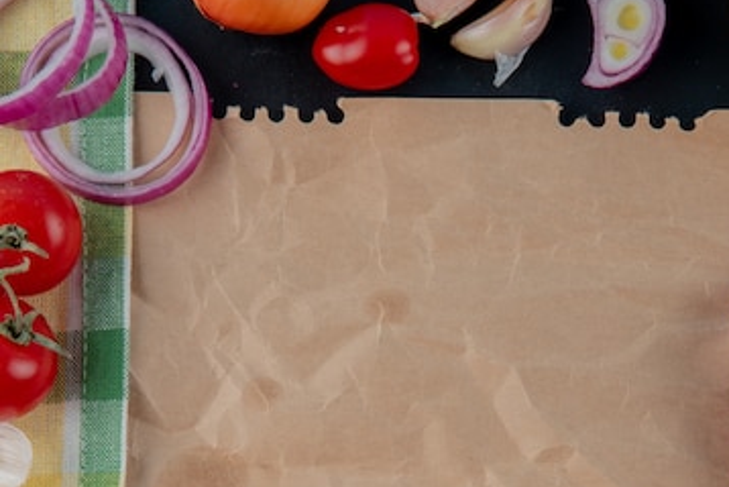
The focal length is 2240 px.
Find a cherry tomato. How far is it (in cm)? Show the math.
Position in the image: (369, 47)
Edge pixels: (312, 53), (418, 41)
Span in pixels = √((418 - 312)² + (53 - 41)²) = 107 px
Real span ≈ 3.4 cm
Depth = focal length × real span / span in pixels = 2240 × 3.4 / 107 = 71.2 cm
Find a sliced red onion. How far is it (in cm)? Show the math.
Position in the image: (167, 155)
Edge pixels: (86, 196), (192, 60)
Span in pixels = √((192 - 86)² + (196 - 60)²) = 172 px
Real span ≈ 5.6 cm
Depth = focal length × real span / span in pixels = 2240 × 5.6 / 172 = 72.9 cm
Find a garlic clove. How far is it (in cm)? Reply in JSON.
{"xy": [508, 27], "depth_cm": 72.9}
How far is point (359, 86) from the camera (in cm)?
73.1
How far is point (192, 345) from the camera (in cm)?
72.8
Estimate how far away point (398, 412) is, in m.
0.726
